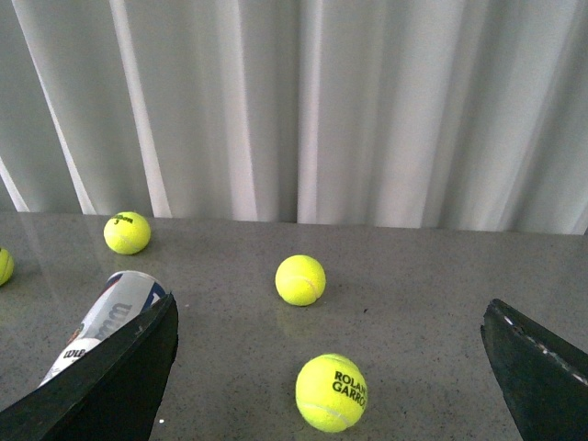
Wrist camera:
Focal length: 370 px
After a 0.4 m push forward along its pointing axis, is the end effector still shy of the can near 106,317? no
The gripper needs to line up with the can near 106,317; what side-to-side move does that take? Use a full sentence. In the left-right direction, the can near 106,317 is displaced from the claw by 7.8 in to the left.
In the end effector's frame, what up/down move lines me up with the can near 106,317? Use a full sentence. The up/down move of the end effector in its own frame that lines it up with the can near 106,317 is 7.7 in down.
